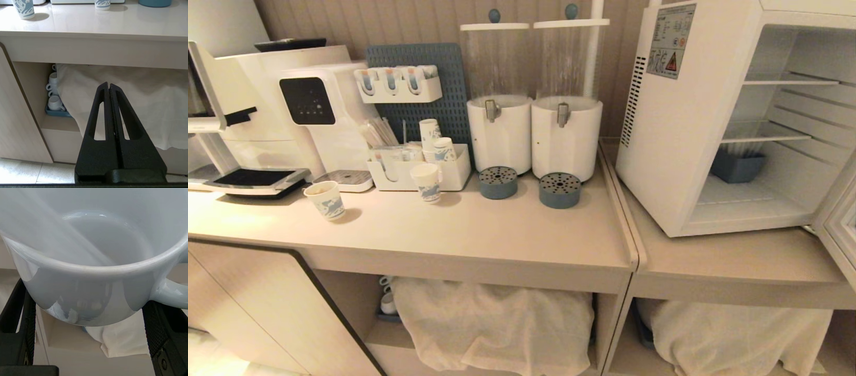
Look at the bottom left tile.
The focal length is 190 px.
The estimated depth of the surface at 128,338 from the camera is 72.7 centimeters.
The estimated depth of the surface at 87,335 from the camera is 78.3 centimeters.
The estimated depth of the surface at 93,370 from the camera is 83.8 centimeters.
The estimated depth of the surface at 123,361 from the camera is 75.8 centimeters.
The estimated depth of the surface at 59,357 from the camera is 78.2 centimeters.
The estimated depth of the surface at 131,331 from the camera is 72.0 centimeters.
